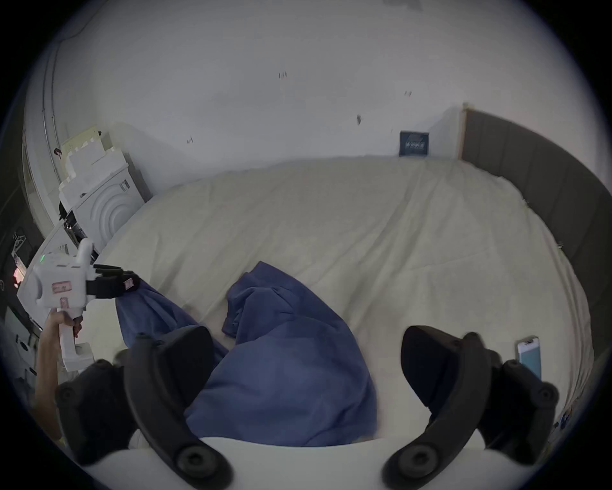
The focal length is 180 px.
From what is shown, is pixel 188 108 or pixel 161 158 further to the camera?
pixel 161 158

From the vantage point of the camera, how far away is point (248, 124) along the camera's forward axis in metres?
0.806

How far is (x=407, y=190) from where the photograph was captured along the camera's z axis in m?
0.472

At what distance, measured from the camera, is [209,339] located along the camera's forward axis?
8.5 cm

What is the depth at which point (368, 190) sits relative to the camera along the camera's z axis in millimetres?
507

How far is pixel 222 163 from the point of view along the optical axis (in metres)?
0.958

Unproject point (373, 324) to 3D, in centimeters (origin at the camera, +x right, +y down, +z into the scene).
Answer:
(9.7, 11.4, 23.4)

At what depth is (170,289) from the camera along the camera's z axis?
33.7cm

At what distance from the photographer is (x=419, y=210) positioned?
39.5 centimetres

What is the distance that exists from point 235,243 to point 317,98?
0.795m

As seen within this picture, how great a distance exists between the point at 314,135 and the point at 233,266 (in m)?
0.793

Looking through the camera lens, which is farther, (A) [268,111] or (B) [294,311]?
(A) [268,111]

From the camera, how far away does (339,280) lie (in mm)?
299

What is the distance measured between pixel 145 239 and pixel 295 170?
68.0 cm

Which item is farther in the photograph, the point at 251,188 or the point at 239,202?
the point at 251,188

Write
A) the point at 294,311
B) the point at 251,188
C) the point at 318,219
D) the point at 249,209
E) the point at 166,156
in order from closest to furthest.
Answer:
the point at 294,311
the point at 318,219
the point at 249,209
the point at 251,188
the point at 166,156

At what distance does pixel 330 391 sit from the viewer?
6.61 inches

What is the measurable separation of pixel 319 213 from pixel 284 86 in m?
0.738

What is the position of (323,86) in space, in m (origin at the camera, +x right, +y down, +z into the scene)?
(0.084, -0.760, 0.655)

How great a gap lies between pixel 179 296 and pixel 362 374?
371 millimetres

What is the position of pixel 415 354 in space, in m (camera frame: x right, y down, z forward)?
(0.054, 0.054, 0.069)

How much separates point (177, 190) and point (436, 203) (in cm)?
122.2

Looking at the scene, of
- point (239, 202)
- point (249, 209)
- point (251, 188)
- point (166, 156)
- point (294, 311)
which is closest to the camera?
point (294, 311)
